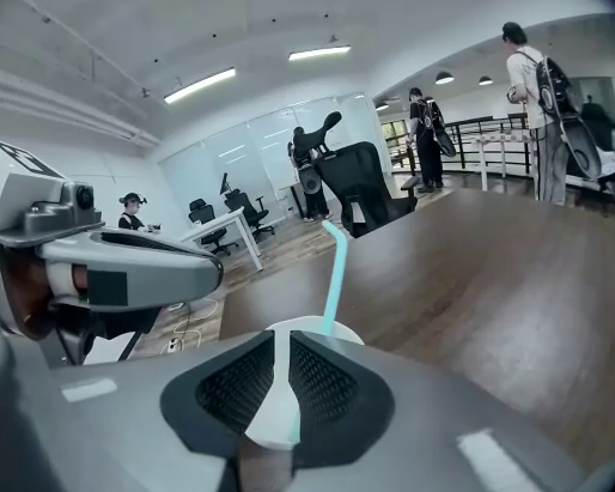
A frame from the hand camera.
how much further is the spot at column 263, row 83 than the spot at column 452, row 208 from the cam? Around 2.6 m deeper.
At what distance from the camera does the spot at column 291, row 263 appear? Depth: 2.0 m.
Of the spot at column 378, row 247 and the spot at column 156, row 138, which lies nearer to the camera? The spot at column 378, row 247 is the nearer one.
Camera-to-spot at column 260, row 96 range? Close to 3.1 m.
